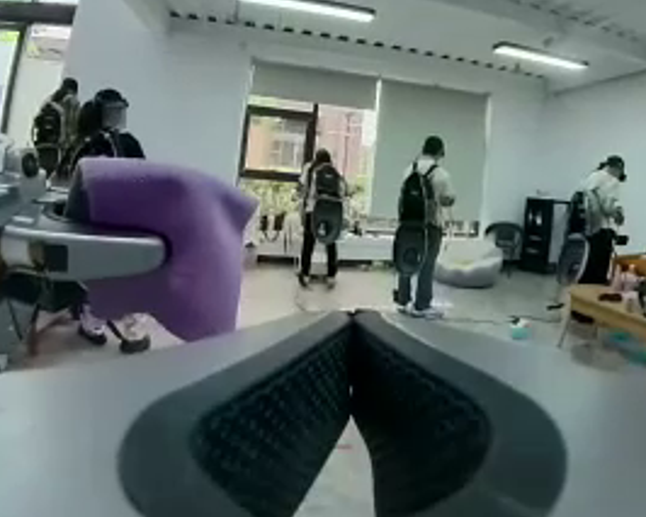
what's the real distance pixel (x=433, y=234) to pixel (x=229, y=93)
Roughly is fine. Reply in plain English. Straight line: 3.0 m.
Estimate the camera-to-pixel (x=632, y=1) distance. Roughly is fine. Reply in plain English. It's roughly 2.0 m from the lens.
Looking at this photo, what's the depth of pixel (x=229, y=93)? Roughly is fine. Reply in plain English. It's about 4.2 m away.
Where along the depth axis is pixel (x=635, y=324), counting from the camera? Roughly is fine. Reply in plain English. It's about 2.0 m away.
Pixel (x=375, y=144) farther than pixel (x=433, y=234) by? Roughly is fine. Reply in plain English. 1.7 m, approximately.
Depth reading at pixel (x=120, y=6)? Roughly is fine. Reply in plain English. Around 3.7 m.
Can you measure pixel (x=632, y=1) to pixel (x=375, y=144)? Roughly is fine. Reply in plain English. Somewhere around 3.5 m.
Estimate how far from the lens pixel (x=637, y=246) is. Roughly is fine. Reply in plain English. About 3.6 m.
